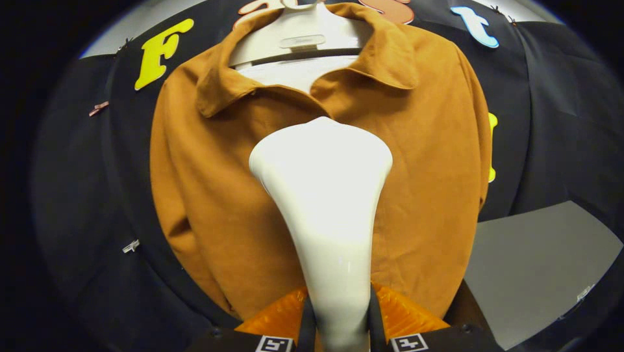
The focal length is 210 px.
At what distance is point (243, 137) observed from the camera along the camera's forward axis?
0.194 m

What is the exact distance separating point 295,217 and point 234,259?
161 mm

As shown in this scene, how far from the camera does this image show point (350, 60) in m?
0.173

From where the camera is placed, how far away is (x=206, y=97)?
178mm

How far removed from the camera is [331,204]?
10.3 cm

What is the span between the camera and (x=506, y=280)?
0.571 feet

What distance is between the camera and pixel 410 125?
0.590 feet

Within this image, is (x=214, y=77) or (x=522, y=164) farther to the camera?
(x=522, y=164)

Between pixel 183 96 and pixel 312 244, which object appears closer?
pixel 312 244

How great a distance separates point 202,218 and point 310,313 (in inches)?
6.62

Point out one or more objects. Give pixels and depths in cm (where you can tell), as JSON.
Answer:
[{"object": "brown collared shirt", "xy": [208, 181], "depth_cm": 20.3}, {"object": "white hanger", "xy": [301, 35]}, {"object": "white garment steamer", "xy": [328, 213], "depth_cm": 10.2}]

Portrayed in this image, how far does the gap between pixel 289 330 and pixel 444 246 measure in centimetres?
20.6

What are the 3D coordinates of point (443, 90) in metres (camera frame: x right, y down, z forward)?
(0.128, -0.106, 0.170)

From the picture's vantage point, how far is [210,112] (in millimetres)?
183

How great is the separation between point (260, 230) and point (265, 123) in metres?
0.122

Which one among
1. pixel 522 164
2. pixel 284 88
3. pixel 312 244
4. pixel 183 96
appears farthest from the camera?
pixel 522 164

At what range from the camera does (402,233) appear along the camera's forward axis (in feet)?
0.667

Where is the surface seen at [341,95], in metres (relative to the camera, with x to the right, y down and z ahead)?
(0.023, -0.081, 0.173)
